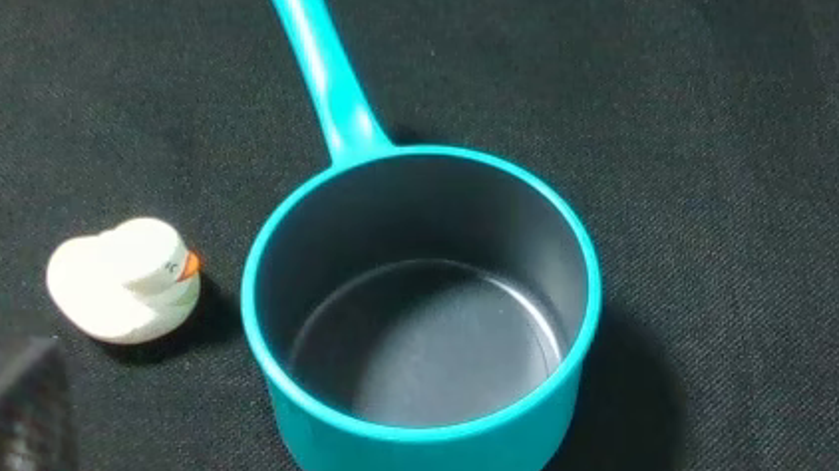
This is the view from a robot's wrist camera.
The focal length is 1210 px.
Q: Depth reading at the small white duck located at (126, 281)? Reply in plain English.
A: Estimated at 408 mm.
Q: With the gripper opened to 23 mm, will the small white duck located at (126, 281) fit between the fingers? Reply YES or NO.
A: NO
